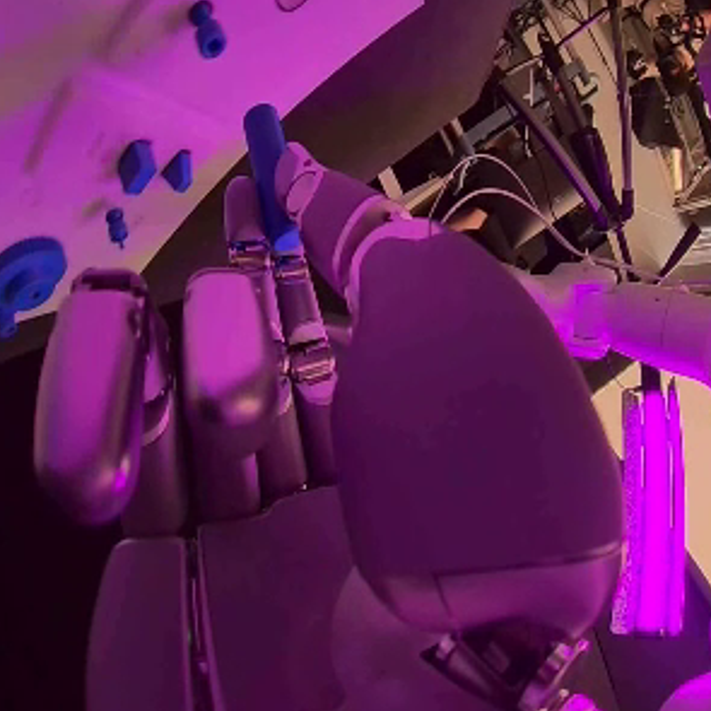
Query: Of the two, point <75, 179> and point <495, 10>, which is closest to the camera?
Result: point <75, 179>
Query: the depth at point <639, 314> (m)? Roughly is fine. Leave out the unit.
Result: 0.33
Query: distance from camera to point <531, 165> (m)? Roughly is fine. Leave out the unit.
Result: 1.25
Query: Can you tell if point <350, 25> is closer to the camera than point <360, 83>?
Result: Yes
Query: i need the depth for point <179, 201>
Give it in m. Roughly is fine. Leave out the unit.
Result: 0.25
